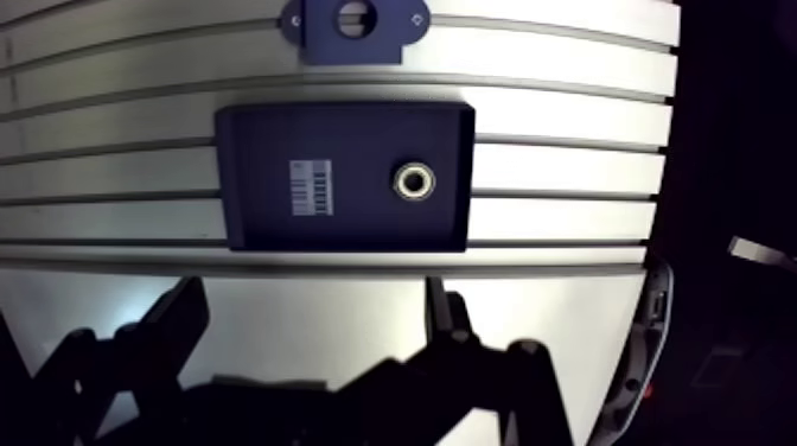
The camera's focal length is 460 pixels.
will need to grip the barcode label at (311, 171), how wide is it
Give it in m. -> 0.036 m
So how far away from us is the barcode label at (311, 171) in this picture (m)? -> 0.383 m
